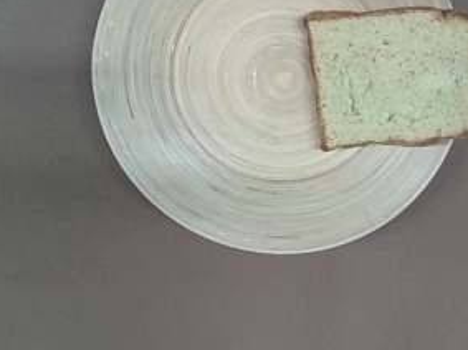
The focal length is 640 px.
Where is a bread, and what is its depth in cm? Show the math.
Pixel: (402, 76)
Edge pixels: (395, 9), (403, 144)
Size in pixels = sqrt((403 - 395)**2 + (144 - 9)**2) = 135 px
True size ~ 10.9 cm
Depth = focal length * true size / size in pixels = 640 * 10.9 / 135 = 51.7 cm
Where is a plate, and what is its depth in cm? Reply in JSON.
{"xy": [200, 52], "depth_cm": 54.3}
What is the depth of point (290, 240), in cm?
56.8
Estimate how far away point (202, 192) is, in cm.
56.2
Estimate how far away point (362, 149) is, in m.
0.558
